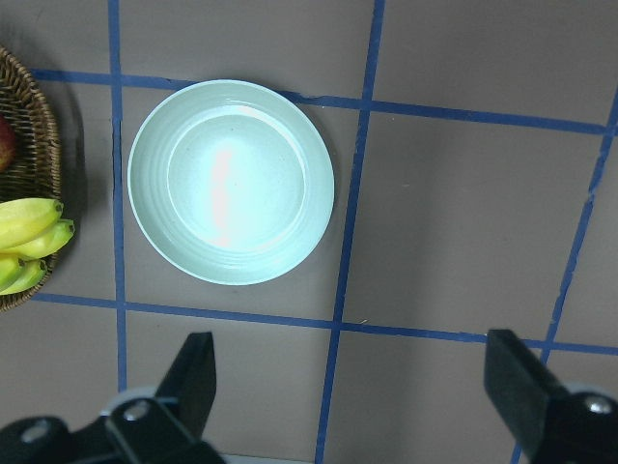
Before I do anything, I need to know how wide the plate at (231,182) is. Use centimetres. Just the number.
19.4
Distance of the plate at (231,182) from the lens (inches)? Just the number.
17.4
